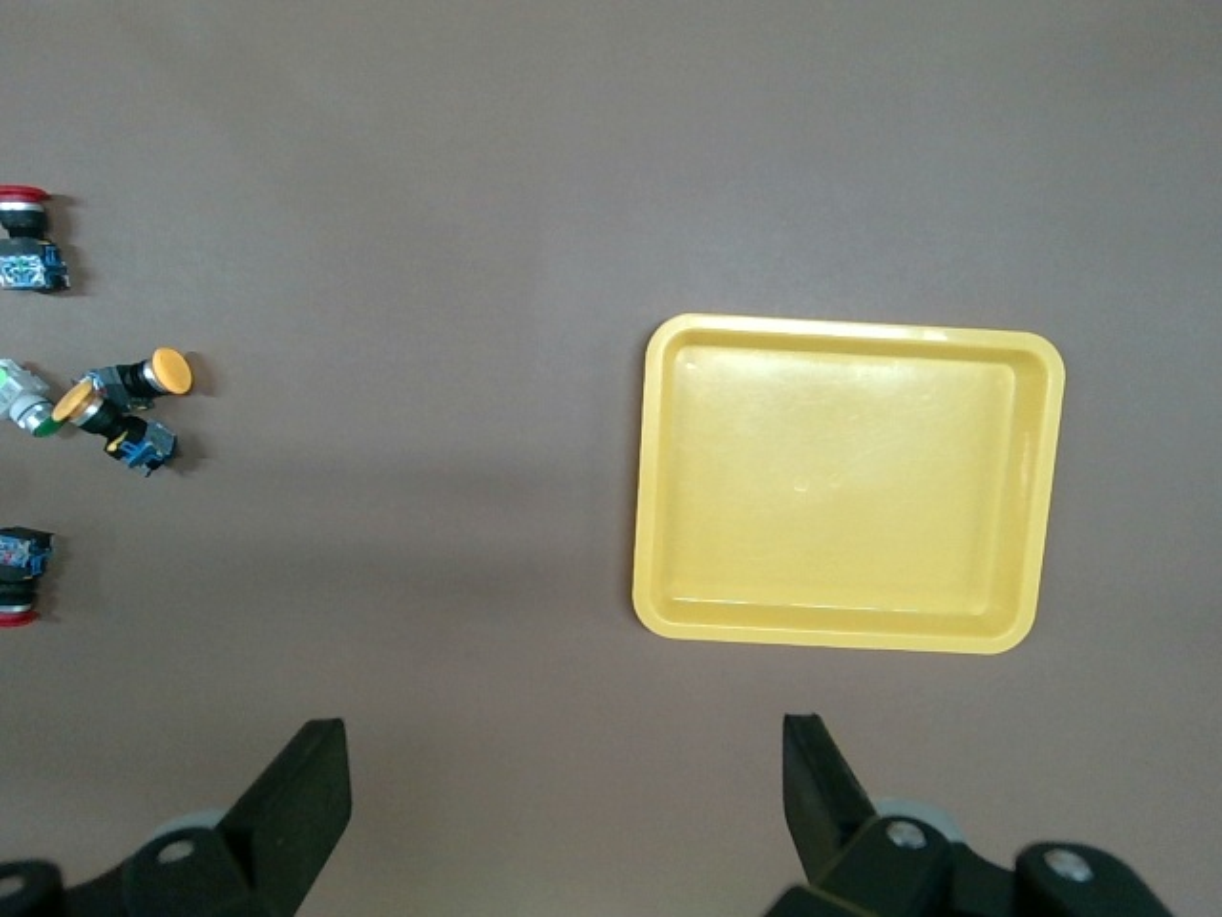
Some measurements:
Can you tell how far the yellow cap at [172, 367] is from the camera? about 0.588 meters
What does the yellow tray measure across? about 0.330 meters
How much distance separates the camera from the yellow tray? about 0.617 meters
